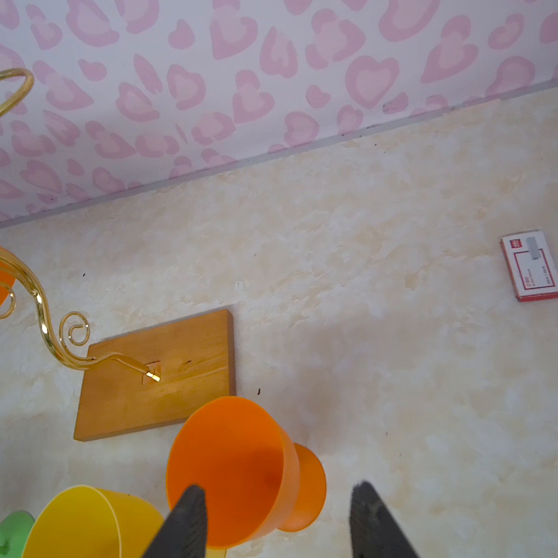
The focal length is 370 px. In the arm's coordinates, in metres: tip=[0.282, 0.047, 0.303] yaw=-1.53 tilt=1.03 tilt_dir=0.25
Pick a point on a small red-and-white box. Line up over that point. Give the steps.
Small red-and-white box: at (531, 264)
Spot straight below the gripper: (379, 523)
Offset right in the image ≈ 0.184 m
Offset up in the image ≈ 0.221 m
Image right, in the arm's axes = (cos(yaw), sin(yaw)) = (cos(-1.53), sin(-1.53)) = (0.041, -0.999)
Image up, in the arm's axes = (-sin(yaw), cos(yaw)) = (0.999, 0.041)
Move = offset right × image right + offset up × image up = 0.184 × (0.041, -0.999) + 0.221 × (0.999, 0.041) = (0.228, -0.175) m
Target = tip + move = (0.282, 0.047) + (0.228, -0.175) = (0.510, -0.128) m
Distance to move = √(0.228² + (-0.175)²) = 0.287 m
Lined up already (within 0.02 m)? 0.287 ≥ 0.02, so no
